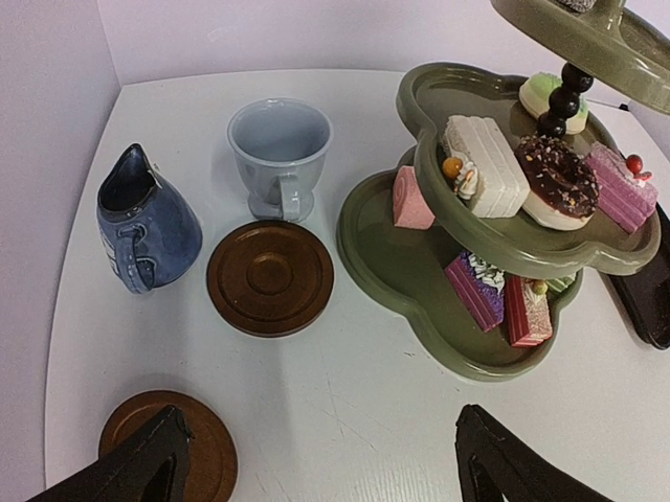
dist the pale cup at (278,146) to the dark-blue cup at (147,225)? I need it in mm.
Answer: 143
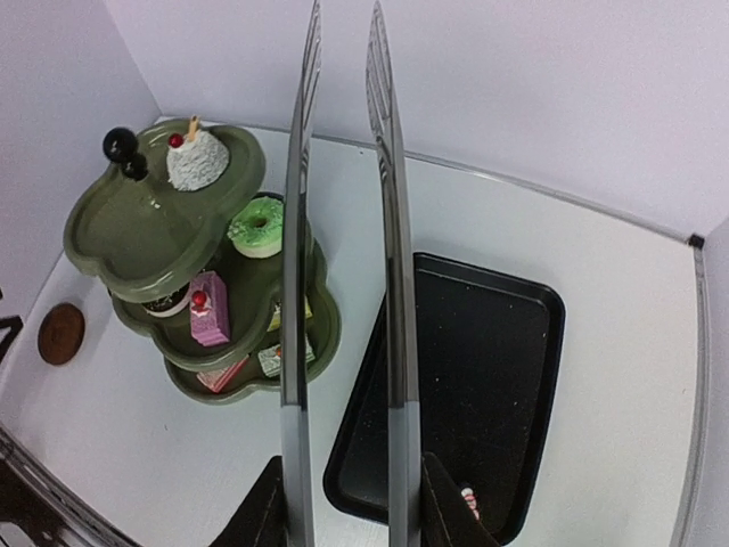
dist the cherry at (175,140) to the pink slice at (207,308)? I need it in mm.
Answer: 152
